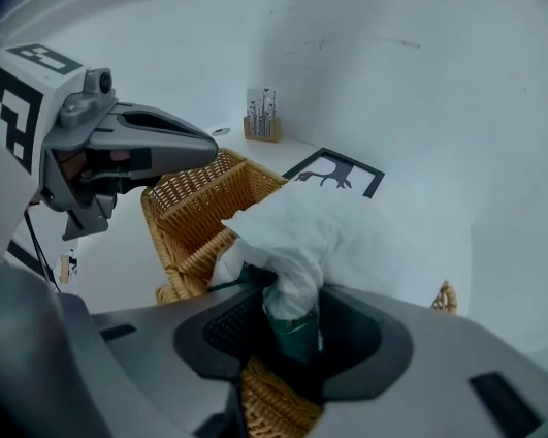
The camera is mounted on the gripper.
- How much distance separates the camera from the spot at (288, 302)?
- 9.1 centimetres
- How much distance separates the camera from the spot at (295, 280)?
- 9.3 centimetres
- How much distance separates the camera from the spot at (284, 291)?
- 9.2 centimetres
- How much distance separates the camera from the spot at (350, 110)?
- 23.4 centimetres
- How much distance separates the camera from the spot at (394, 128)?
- 19.6 centimetres
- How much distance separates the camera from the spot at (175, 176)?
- 18.6 centimetres
